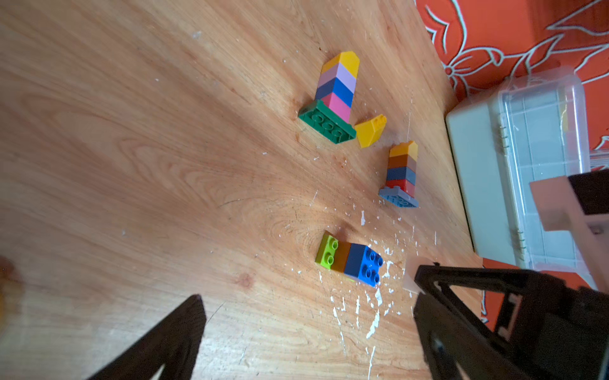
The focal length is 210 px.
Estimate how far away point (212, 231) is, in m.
0.171
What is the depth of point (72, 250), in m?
0.123
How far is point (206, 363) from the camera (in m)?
0.161
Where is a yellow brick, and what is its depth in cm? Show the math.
Position in the image: (369, 129)
Edges: (357, 137), (385, 126)
Size in the image = sqrt((385 - 357)^2 + (137 - 126)^2) = 30 px
True size ≈ 3.9 cm
Distance from the camera = focal length * true size / size in the image = 210 * 3.9 / 30 = 27.3 cm
